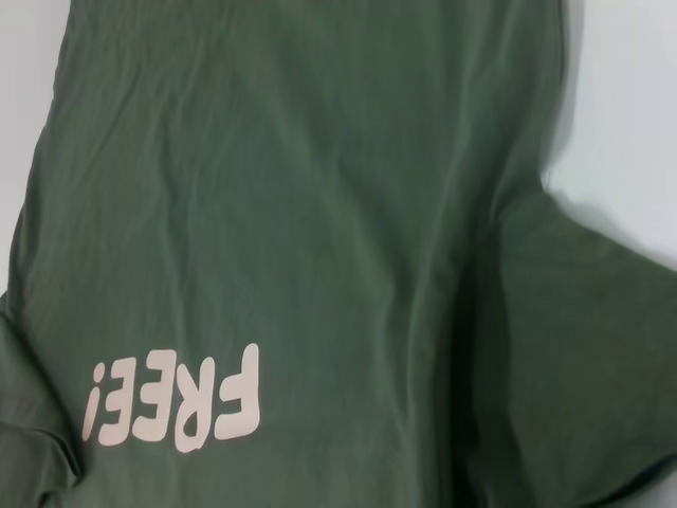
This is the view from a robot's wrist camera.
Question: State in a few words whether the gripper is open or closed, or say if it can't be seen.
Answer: No gripper is visible.

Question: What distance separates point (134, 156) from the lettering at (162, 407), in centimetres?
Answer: 20.1 cm

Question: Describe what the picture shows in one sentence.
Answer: A wrinkled dark green garment, printed with the word "FREE!" in pale letters, lies on a white surface.

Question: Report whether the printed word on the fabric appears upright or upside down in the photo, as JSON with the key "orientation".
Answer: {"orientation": "upside down"}

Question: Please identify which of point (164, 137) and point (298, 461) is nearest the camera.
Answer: point (298, 461)

